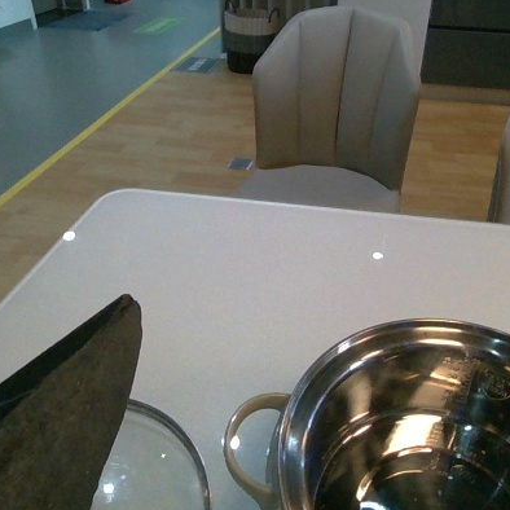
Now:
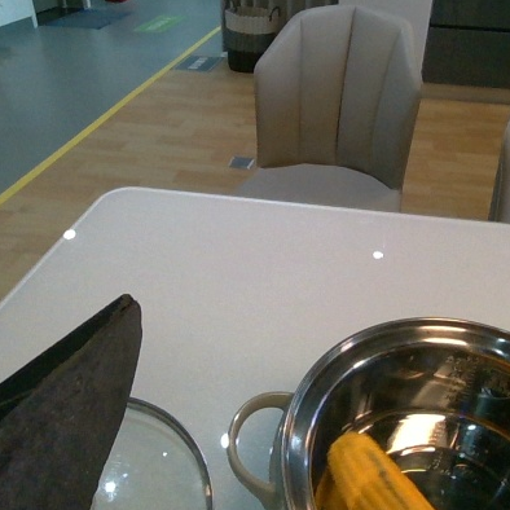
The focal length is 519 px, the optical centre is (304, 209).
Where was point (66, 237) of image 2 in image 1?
[65, 238]
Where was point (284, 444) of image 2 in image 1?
[280, 445]
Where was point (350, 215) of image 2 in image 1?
[348, 216]
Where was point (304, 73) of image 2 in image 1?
[303, 74]
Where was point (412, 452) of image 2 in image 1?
[409, 453]
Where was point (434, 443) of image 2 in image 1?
[431, 444]
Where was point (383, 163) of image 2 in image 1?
[382, 164]
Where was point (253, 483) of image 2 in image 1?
[249, 484]
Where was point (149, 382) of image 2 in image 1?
[148, 383]
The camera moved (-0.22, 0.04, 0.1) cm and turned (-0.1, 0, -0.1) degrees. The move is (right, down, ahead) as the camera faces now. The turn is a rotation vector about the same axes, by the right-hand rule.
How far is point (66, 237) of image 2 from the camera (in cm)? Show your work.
Match in image 1: (65, 238)
Lens distortion: small
Without the rotation = (65, 238) rotated by (0.1, 0, 0.1) degrees = (65, 237)
Parallax in x = 65 − 66 = -1 px, too small to triangulate
Estimated depth ≈ 74.6 cm
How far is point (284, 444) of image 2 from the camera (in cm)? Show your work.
Match in image 1: (280, 445)
Lens distortion: small
Without the rotation = (280, 445) rotated by (0.1, 0, 0.1) degrees = (280, 444)
Parallax in x = 280 − 284 = -4 px, too small to triangulate
Estimated depth ≈ 31.8 cm
